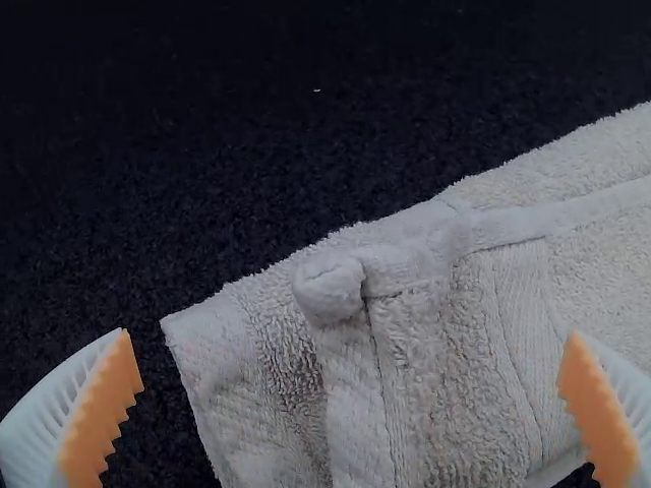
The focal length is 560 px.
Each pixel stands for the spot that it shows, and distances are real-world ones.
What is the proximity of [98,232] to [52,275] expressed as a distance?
2.3cm

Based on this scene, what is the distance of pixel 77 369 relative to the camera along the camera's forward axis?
97 millimetres

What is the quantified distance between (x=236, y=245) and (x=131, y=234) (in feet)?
0.124

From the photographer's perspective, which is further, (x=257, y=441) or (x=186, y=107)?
(x=186, y=107)

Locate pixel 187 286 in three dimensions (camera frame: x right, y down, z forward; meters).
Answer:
(-0.052, 0.010, 0.168)

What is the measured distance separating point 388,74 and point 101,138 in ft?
0.383

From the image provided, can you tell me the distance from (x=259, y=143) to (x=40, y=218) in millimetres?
89

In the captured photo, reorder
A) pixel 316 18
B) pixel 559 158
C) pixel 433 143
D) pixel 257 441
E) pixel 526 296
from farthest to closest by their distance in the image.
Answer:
1. pixel 316 18
2. pixel 433 143
3. pixel 559 158
4. pixel 526 296
5. pixel 257 441

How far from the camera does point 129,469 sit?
139 millimetres

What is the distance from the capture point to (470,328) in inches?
5.41

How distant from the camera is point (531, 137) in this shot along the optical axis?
20.1cm

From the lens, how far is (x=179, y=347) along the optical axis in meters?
0.118

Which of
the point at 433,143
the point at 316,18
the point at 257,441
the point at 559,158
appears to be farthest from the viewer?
the point at 316,18

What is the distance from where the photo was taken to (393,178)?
0.189 metres

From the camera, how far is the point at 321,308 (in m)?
0.124

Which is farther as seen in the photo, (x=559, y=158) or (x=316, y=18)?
(x=316, y=18)

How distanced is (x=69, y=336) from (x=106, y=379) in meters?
0.072

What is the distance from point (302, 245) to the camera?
176 millimetres

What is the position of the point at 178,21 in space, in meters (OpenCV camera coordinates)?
(-0.082, -0.108, 0.228)

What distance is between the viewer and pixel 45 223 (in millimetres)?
176

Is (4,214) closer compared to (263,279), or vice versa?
(263,279)

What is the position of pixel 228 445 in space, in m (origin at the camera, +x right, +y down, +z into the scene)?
(-0.029, 0.044, 0.119)
